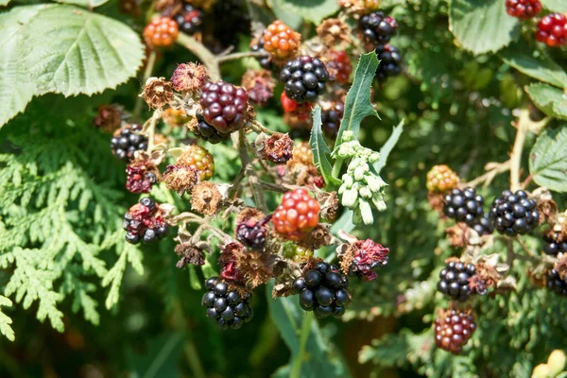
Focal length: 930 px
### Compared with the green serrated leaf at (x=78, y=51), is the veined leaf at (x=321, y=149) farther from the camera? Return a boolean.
False

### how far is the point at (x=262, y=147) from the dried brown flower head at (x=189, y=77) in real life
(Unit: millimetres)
38 mm.

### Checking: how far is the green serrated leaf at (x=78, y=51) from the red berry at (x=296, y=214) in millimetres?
147 mm.

